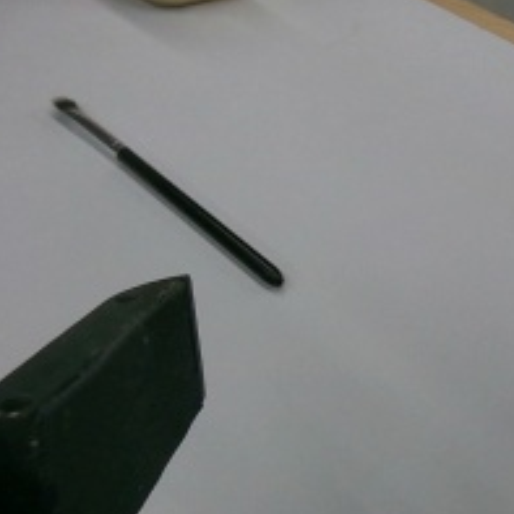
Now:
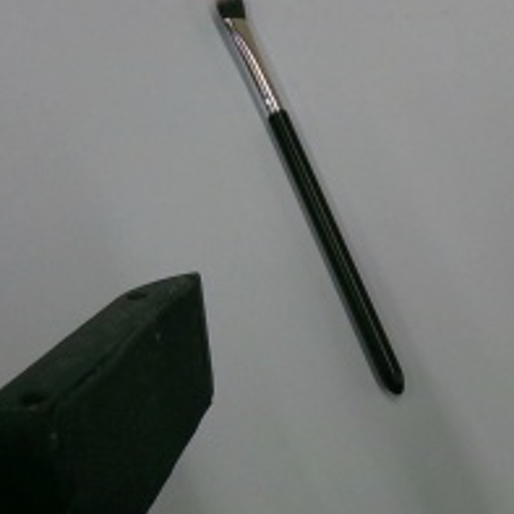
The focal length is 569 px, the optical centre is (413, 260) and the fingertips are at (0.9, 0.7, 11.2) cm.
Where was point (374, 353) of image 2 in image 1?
[251, 265]
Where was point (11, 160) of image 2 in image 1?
out of view
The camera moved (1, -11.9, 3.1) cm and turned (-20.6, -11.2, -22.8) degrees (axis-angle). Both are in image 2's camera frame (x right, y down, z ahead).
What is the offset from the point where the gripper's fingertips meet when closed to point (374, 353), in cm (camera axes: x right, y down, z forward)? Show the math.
Same point in image 1: (251, 265)
Lens distortion: small
Corrected for the turn = (251, 265) rotated by (20.6, 11.2, 22.8) degrees = (410, 15)
Parallax in y = 15 - 353 = -338 px
Pixels from centre = 15 - 260 = -245 px
Depth = (focal length × move down - pixels from centre × move ahead) / parallax = (569 × (-11.9) - (-245) × 3.1) / (-338) = (-6771.1 - (-759.5)) / (-338) = -6011.6 / (-338) = 17.8 cm
Right of the camera = (x - centre x) × depth / focal length = (374 - 413) × 17.8 / 569 = -1.2 cm
Down from the camera = (y - centre y) × depth / focal length = (353 - 260) × 17.8 / 569 = 2.9 cm
Offset = (right, down, depth) - fingertips = (-1.2, 2.9, 17.8) - (0.9, 0.7, 11.2) = (-2.1, 2.2, 6.6) cm
If I closed now, would that point be between the fingertips? no
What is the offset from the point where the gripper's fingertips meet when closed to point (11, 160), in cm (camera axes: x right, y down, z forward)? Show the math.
Same point in image 1: out of view, so can't triangulate
Depth by eye ≈ 17.1 cm
Right of the camera = (x - centre x) × depth / focal length = (11 - 413) × 17.1 / 569 = -12.1 cm
Down from the camera = (y - centre y) × depth / focal length = (160 - 260) × 17.1 / 569 = -3.0 cm
Offset = (right, down, depth) - fingertips = (-12.1, -3.0, 17.1) - (0.9, 0.7, 11.2) = (-13.0, -3.7, 5.9) cm
If I closed now, would that point be between the fingertips? no
